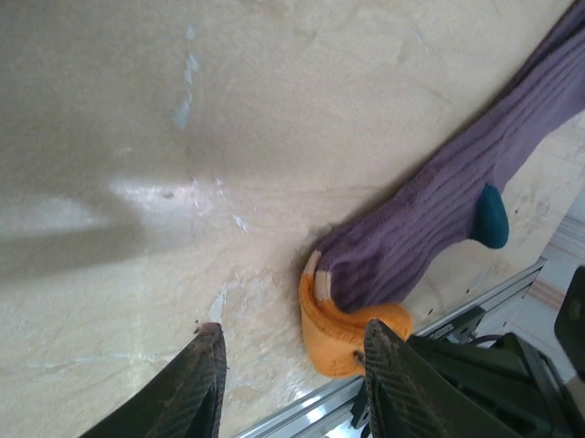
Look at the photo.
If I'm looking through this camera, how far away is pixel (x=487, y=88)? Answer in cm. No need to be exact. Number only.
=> 18
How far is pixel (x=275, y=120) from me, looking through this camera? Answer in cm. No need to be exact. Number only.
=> 11
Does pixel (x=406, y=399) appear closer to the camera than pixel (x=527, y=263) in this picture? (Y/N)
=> Y
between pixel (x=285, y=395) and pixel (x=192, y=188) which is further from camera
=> pixel (x=285, y=395)
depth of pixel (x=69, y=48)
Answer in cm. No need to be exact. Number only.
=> 7
